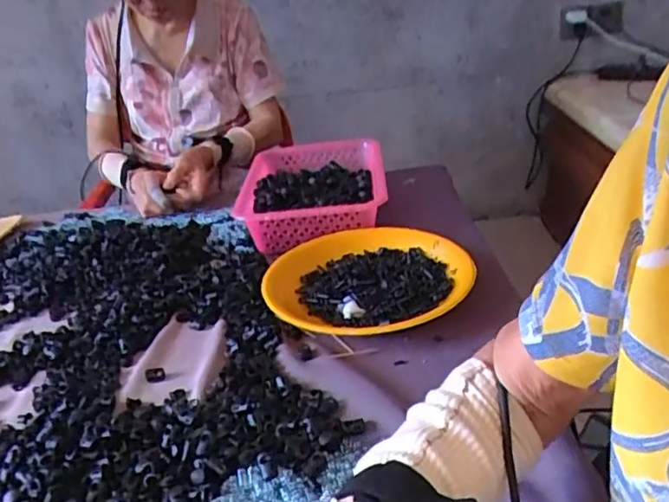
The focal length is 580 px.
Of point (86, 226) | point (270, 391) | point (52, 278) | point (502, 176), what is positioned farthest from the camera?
point (502, 176)

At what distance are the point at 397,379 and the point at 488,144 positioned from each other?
1.36m

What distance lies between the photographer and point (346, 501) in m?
0.30

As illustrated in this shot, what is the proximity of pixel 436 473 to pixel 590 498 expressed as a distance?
5.49 inches

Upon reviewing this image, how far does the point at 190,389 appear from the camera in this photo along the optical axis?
1.955ft

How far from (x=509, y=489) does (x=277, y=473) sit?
0.620ft

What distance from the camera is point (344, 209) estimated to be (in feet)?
2.58

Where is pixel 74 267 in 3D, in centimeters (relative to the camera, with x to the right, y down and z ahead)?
(-37.1, 2.3, 83.5)

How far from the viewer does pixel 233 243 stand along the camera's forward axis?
87.5 cm

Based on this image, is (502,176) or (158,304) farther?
(502,176)

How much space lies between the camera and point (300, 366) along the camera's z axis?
1.964ft

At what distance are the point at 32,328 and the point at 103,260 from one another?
0.14 metres

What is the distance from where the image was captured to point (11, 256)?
3.012 feet

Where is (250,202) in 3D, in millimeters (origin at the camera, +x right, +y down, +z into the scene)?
(-135, -78, 936)

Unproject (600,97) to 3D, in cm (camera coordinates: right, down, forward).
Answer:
(64.9, -37.6, 142.8)

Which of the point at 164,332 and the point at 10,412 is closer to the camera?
the point at 10,412

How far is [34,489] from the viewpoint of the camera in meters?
0.46

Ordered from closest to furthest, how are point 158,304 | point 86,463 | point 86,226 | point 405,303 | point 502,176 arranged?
point 86,463
point 405,303
point 158,304
point 86,226
point 502,176

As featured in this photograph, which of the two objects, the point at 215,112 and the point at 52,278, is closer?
the point at 52,278

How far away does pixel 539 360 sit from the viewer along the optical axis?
328 mm

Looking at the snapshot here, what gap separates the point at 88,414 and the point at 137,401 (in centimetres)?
4.7

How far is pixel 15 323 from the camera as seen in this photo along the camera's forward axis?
771mm

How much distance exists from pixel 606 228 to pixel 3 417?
589mm
